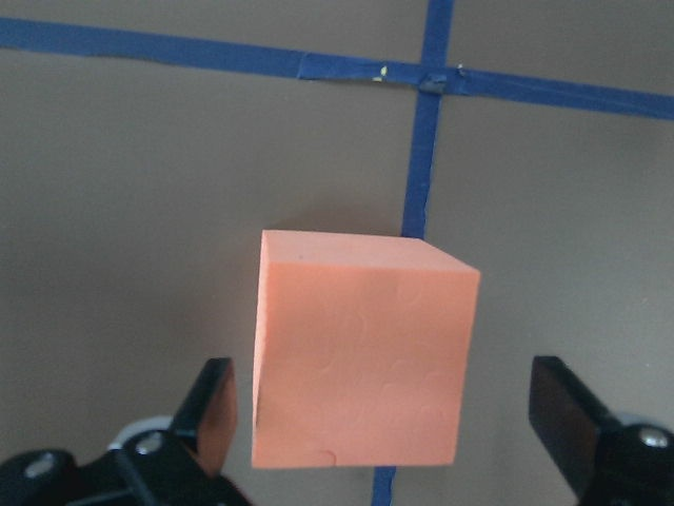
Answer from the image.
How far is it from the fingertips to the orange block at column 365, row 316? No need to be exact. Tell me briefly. roughly 3 centimetres
